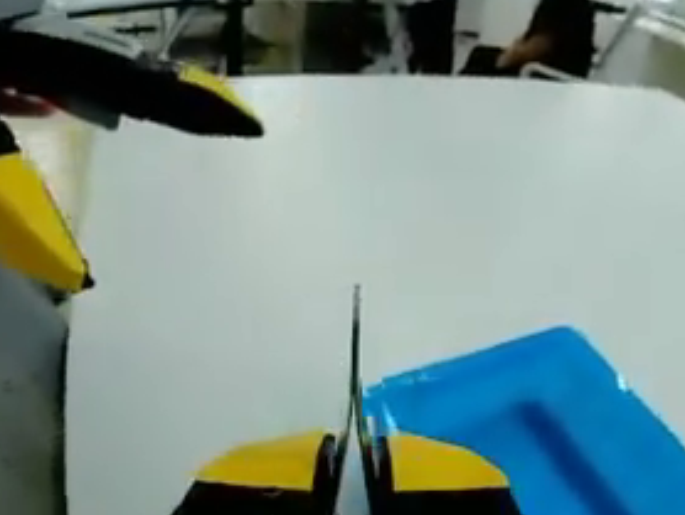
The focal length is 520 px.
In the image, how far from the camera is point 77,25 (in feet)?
0.680

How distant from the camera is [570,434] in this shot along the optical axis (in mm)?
249

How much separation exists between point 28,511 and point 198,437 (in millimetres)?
101

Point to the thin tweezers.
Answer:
(358, 375)

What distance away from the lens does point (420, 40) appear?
2454 millimetres

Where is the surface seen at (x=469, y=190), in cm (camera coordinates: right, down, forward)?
(12.3, -6.3, 49.2)

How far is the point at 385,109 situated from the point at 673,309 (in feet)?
1.444

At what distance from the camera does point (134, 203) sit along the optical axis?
16.31 inches

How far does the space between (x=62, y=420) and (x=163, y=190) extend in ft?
0.770

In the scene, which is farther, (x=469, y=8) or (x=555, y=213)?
(x=469, y=8)

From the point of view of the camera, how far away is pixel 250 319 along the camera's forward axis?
32.2 cm

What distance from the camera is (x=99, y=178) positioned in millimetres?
441

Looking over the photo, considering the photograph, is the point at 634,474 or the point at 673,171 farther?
the point at 673,171

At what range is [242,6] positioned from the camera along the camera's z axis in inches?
34.09

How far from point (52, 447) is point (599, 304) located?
37.8 centimetres

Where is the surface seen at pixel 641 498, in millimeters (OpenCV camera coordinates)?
(141, 122, 202)

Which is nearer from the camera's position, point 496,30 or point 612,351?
point 612,351

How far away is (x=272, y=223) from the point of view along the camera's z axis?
1.352 ft
